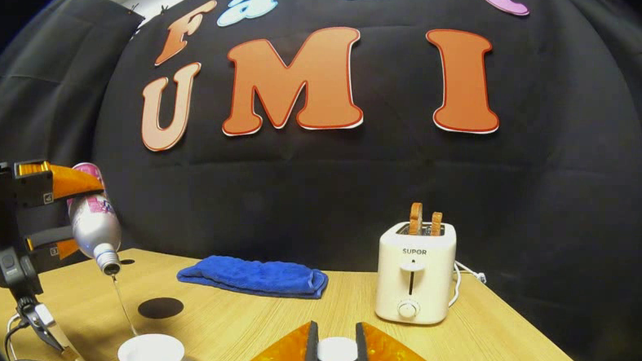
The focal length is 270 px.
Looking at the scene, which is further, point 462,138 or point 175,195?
point 175,195

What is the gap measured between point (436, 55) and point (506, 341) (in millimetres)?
668

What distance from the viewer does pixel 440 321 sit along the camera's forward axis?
0.393 m

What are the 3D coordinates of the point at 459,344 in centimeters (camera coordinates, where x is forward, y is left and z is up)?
(30.7, -22.4, -28.2)

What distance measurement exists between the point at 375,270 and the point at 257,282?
0.316 metres

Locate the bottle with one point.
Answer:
(95, 225)

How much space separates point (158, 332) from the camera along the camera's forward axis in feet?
1.114

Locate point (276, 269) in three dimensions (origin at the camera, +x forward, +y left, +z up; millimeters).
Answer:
(675, 119, -265)

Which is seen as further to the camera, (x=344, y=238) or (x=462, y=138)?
(x=344, y=238)

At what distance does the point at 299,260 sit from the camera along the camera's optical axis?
68.9 centimetres

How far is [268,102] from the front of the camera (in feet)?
2.116

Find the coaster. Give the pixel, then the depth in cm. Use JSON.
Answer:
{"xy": [161, 308], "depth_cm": 44.3}

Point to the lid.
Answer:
(338, 352)

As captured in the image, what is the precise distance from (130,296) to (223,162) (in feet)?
1.568

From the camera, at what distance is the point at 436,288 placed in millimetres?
373

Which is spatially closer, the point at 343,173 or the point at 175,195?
the point at 343,173

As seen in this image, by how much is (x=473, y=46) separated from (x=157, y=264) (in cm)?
116.1

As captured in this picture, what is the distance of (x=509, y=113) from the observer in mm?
490

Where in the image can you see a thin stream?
(123, 307)

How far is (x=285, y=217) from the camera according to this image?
0.678m

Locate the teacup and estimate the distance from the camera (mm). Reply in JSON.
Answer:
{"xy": [152, 355], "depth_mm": 196}

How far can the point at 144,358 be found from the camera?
7.31 inches
